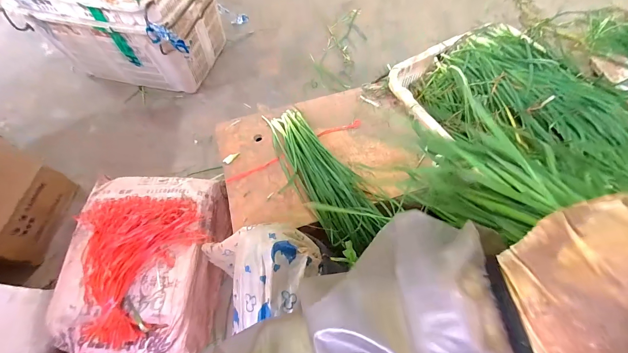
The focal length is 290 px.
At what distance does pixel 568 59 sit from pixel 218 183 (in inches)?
65.56

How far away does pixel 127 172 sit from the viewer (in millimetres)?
1135

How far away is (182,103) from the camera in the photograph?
126.2 centimetres

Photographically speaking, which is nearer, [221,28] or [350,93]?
[350,93]

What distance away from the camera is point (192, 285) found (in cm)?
74.2

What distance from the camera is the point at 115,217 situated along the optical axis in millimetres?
783

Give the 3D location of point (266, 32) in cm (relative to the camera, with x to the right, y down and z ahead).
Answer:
(-24.0, -73.3, 147.0)

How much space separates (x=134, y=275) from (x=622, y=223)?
89.5 centimetres

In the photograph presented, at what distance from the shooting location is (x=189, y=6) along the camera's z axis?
1094mm

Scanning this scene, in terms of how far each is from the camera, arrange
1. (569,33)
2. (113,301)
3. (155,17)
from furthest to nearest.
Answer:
(569,33)
(155,17)
(113,301)

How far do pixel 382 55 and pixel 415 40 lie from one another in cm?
21.5

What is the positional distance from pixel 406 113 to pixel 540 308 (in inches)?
28.45

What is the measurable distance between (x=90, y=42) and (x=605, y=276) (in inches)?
61.32

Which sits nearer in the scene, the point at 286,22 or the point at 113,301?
the point at 113,301

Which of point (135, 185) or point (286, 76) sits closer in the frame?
point (135, 185)

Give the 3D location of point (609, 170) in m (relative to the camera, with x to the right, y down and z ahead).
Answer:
(0.648, -0.012, 0.611)

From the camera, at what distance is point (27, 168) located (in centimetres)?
93.8

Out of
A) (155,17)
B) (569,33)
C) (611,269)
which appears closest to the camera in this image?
(611,269)

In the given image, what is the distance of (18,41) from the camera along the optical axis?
1.38 meters

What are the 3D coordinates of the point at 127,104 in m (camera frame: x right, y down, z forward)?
(-0.846, -0.326, 1.328)

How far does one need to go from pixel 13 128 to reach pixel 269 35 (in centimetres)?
126.0

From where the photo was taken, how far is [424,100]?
2.892 feet

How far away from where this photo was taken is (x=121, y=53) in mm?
1181
